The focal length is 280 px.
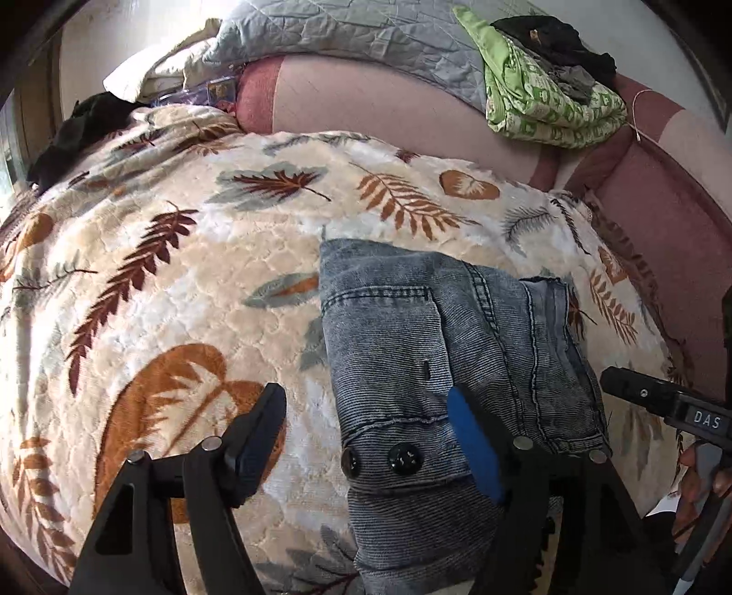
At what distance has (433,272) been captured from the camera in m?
0.19

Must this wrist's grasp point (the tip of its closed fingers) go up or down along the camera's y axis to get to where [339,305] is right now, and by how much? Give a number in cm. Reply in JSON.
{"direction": "up", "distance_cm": 4.0}

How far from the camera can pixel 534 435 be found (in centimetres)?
13.2

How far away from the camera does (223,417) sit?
0.15m

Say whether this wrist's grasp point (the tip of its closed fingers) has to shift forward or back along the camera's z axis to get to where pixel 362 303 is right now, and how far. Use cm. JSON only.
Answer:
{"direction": "forward", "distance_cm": 3.5}

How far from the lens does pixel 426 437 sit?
0.372 feet

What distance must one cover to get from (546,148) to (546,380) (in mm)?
682

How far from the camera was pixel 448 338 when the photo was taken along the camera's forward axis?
153mm

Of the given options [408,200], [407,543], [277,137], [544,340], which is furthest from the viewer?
[277,137]

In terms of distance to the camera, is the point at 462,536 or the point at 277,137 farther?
the point at 277,137

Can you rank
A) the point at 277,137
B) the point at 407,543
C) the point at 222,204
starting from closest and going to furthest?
the point at 407,543, the point at 222,204, the point at 277,137

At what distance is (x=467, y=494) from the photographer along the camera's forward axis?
0.319ft

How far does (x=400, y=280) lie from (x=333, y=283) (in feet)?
0.14

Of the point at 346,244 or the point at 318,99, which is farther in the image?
the point at 318,99

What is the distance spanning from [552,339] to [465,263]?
9.2cm

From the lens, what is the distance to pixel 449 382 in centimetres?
13.6

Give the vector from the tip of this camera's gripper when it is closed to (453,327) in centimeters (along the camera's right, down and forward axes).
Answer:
(5.2, -2.7, 2.7)

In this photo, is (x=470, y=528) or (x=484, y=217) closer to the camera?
(x=470, y=528)

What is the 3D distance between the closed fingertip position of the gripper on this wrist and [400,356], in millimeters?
26

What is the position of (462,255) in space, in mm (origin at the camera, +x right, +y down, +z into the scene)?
(102, -61, 275)

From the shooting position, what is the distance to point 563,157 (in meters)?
0.54

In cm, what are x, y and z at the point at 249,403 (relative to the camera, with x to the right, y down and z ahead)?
(-7.1, 5.6, 15.7)

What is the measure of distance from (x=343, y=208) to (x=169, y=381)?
0.812 ft

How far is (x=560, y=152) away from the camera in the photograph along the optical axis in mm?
541

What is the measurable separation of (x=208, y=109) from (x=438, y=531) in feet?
2.28

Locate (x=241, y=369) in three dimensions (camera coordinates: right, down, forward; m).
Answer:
(-0.081, 0.037, 0.169)

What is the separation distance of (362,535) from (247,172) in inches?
15.71
